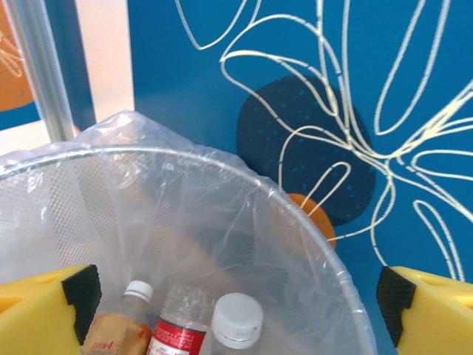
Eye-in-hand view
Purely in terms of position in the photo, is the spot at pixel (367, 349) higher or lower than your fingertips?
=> In the photo, the spot at pixel (367, 349) appears lower than the fingertips.
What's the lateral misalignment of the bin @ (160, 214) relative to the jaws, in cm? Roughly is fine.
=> Roughly 7 cm to the left.
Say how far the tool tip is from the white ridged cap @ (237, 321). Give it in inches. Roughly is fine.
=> Distance is 6 in.
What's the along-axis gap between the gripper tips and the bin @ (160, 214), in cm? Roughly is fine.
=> I'd say 15 cm.
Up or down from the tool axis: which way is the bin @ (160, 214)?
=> Shift down.
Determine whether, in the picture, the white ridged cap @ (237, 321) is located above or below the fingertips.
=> The white ridged cap @ (237, 321) appears below the fingertips in the picture.
